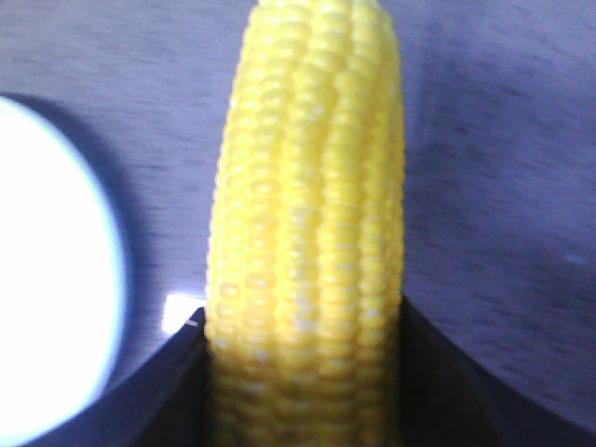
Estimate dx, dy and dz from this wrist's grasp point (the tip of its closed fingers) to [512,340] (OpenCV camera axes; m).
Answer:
(0.084, 0.019, 0.068)

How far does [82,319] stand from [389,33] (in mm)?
199

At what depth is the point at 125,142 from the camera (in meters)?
0.232

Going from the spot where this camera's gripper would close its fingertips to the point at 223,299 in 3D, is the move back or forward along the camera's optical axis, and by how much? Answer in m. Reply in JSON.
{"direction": "back", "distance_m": 0.027}

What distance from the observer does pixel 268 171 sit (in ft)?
0.292

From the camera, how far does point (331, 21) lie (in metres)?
0.097

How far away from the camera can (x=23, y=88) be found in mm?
248

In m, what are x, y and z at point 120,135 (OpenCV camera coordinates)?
(-0.088, -0.039, 0.233)

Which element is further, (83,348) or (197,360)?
(83,348)

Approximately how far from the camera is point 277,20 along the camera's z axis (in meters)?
0.100

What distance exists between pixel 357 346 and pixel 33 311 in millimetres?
208

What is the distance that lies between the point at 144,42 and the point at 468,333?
0.205 m

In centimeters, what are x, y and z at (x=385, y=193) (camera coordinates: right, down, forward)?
(1.9, -0.4, 9.5)

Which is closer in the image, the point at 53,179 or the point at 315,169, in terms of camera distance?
the point at 315,169

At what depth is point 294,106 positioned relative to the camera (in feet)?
0.297

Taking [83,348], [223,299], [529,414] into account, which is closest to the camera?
[529,414]

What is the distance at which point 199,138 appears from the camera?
22.3cm

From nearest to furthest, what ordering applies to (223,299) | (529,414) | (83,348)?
(529,414) < (223,299) < (83,348)

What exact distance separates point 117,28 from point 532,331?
0.785 feet

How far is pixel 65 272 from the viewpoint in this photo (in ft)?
0.761

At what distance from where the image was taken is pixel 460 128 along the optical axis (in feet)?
0.641

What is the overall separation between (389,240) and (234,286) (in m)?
0.033

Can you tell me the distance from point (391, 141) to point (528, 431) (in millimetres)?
59

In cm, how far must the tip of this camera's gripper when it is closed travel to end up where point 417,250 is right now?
9.4

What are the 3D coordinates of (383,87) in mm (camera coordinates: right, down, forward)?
(19, -27, 99)

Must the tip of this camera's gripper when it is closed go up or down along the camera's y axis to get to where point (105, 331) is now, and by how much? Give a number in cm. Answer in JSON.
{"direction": "down", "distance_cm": 2.5}
